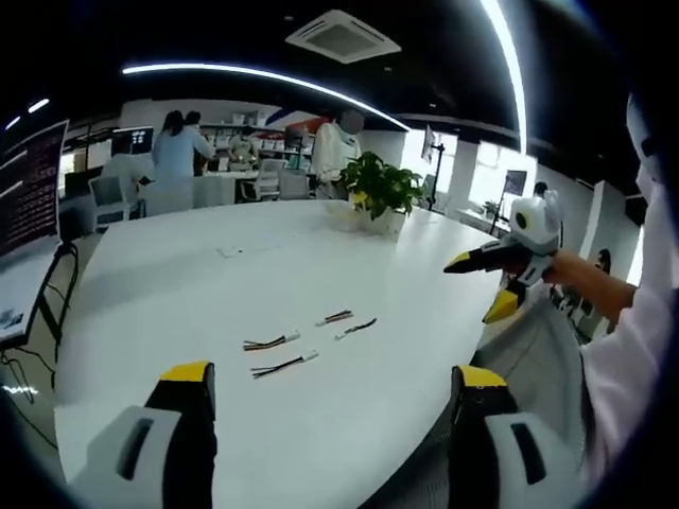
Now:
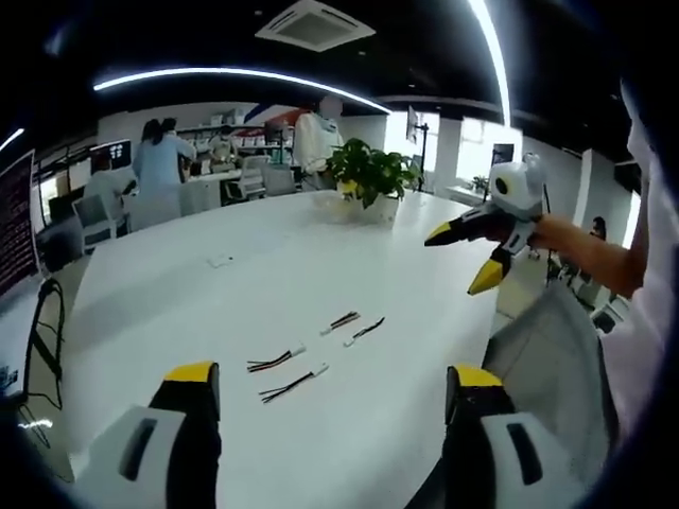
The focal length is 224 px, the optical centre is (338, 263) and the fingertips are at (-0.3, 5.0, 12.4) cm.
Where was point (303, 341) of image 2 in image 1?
[298, 329]
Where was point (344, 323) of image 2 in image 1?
[337, 319]
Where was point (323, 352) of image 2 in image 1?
[314, 341]
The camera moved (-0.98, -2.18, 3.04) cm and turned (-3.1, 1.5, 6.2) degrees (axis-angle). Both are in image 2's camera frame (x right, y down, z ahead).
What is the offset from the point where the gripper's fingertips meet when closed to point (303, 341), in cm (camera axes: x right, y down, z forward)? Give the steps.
Same point in image 1: (298, 329)
Lens distortion: small
With the camera's turn undone = (298, 329) rotated by (3.1, -1.5, -6.2) degrees = (299, 320)
Parallax in y = 320 - 341 = -21 px
Pixels from centre = 320 - 263 = 57 px
Depth = (focal length * move down - pixels from centre * move ahead) / parallax = (224 * (-2.18) - 57 * 3.04) / (-21) = (-488.32 - 173.28) / (-21) = -661.6 / (-21) = 31.5 cm
Right of the camera ~ -5.1 cm
Down from the camera ~ 11.5 cm
Offset = (right, down, depth) - fingertips = (-5.1, 11.5, 31.5) - (-0.3, 5.0, 12.4) = (-4.8, 6.5, 19.1) cm
Between the fingers? no
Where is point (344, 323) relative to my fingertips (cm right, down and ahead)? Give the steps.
Same point in image 1: (337, 319)
Lens distortion: small
With the camera's turn undone = (337, 319) rotated by (3.1, -1.5, -6.2) degrees = (337, 306)
Parallax in y = 306 - 323 = -17 px
Pixels from centre = 306 - 263 = 43 px
Depth = (focal length * move down - pixels from centre * move ahead) / parallax = (224 * (-2.18) - 43 * 3.04) / (-17) = (-488.32 - 130.72) / (-17) = -619.04 / (-17) = 36.4 cm
Right of the camera ~ 1.0 cm
Down from the camera ~ 10.0 cm
Offset = (right, down, depth) - fingertips = (1.0, 10.0, 36.4) - (-0.3, 5.0, 12.4) = (1.3, 5.0, 24.0) cm
Between the fingers? no
